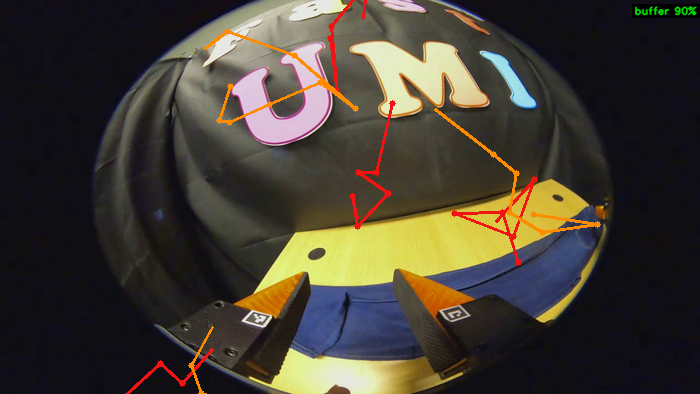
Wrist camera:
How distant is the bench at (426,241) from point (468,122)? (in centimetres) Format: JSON {"value_cm": 38.1}
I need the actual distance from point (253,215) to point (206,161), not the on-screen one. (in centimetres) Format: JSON {"value_cm": 29.2}
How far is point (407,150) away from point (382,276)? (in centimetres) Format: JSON {"value_cm": 34.4}
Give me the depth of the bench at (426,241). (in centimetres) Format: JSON {"value_cm": 40.0}
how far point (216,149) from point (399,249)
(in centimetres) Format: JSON {"value_cm": 65.5}
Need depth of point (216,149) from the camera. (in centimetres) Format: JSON {"value_cm": 43.3}
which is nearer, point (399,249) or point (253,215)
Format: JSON {"value": "point (399,249)"}
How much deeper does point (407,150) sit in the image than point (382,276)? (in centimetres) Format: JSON {"value_cm": 7.2}
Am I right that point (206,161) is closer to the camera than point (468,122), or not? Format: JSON {"value": false}
